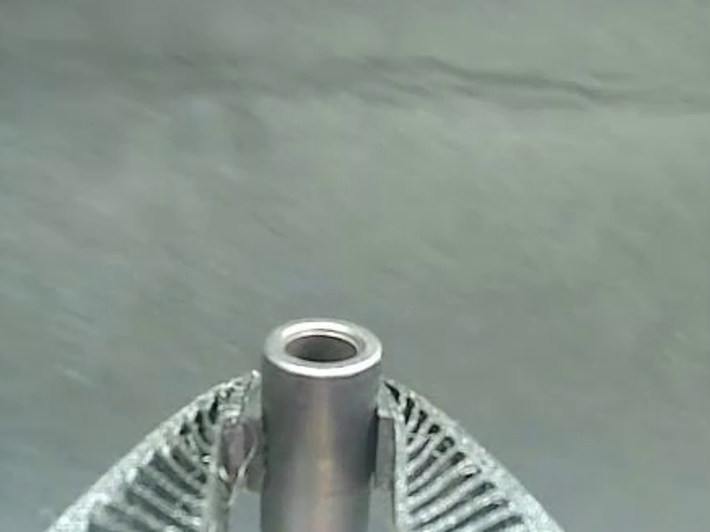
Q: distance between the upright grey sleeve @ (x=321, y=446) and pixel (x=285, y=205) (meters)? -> 0.114 meters
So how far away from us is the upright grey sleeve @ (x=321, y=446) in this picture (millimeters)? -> 116 millimeters
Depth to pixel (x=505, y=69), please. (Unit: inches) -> 11.0 inches
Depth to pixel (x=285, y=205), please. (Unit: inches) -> 8.6 inches
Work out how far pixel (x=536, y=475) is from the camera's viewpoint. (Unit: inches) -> 8.5 inches
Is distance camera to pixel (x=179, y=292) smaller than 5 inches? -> no
